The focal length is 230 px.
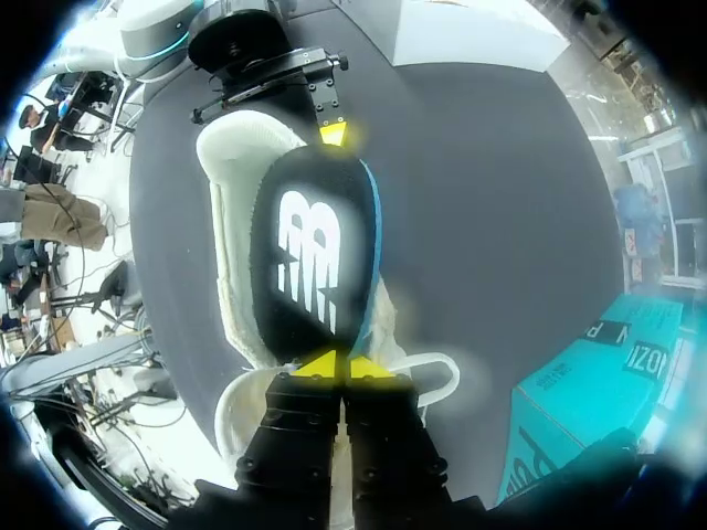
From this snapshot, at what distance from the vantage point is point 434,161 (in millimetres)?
188

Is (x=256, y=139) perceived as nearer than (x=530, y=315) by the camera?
Yes

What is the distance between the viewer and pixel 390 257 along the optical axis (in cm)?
19.5

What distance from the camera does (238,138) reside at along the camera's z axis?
9.5 cm

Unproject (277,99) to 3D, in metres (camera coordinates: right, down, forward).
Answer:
(-0.073, -0.179, 0.195)

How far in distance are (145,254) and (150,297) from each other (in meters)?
0.055

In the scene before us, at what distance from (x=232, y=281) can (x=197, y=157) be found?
0.189m

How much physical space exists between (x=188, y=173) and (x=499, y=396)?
1.424 ft

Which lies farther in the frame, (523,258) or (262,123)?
(523,258)

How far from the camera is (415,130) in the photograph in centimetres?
18.8

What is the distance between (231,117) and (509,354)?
299 millimetres

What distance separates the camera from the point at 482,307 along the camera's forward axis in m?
0.190

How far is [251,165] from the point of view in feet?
0.383

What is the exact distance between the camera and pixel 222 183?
114mm

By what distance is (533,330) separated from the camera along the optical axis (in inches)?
7.33

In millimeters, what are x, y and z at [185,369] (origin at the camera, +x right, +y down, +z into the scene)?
(-196, 124, 214)

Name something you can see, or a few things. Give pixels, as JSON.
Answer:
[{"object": "black foam insole", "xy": [310, 260]}]

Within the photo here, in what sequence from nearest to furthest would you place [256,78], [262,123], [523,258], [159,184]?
[262,123]
[256,78]
[523,258]
[159,184]
